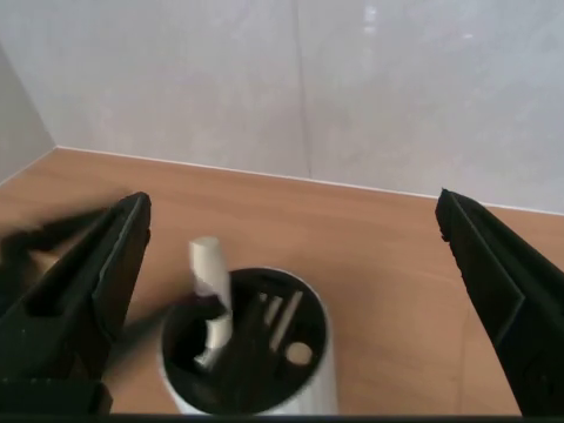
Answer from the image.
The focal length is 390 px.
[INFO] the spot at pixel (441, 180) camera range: 68.9 centimetres
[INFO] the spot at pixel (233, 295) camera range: 36.9 centimetres
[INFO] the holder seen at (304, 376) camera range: 30.2 centimetres
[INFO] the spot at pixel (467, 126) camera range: 61.2 centimetres
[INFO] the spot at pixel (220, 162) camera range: 89.6 centimetres
